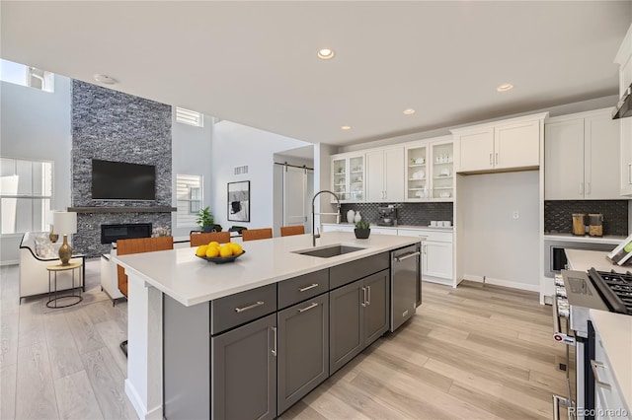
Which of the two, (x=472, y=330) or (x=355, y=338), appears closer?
(x=355, y=338)

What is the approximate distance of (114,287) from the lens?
3.45 m

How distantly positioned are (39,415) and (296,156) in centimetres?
627

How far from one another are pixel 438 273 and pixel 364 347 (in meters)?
2.59

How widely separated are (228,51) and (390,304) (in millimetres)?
2687

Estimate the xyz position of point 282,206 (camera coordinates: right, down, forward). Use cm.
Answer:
(-87, -9, 712)

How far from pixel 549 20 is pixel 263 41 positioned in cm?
211

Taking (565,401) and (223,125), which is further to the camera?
(223,125)

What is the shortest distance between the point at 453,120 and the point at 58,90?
337 inches

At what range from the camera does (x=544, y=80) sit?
289 cm

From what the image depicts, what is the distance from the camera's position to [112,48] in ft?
7.32

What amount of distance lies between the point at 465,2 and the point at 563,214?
335 centimetres

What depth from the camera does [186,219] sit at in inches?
336

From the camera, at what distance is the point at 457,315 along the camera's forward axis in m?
3.16

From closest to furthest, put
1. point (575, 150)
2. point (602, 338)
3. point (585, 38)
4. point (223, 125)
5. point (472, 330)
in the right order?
point (602, 338)
point (585, 38)
point (472, 330)
point (575, 150)
point (223, 125)

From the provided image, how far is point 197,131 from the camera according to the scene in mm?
8672

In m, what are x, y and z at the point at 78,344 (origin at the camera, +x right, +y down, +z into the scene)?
(-2.16, 1.23, 2.46)

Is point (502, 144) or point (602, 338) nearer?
point (602, 338)

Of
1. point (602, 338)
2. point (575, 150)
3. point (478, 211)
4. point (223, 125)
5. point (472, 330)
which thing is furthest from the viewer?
point (223, 125)

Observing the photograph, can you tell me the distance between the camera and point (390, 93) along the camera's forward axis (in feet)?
10.6

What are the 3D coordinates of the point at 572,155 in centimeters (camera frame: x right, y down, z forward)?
(320, -68, 338)

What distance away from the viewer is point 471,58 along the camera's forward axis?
95.9 inches

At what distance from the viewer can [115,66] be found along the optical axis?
2.50m
